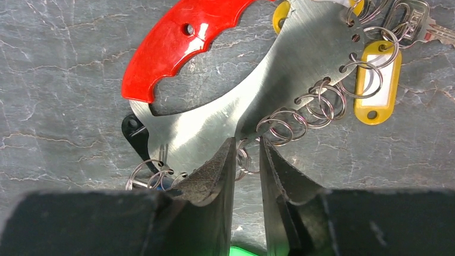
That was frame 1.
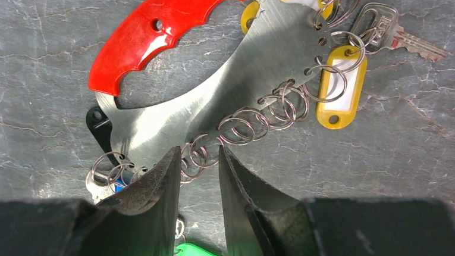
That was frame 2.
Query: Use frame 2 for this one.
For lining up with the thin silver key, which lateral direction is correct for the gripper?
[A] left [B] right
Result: [B]
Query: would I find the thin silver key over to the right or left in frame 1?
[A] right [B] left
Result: [A]
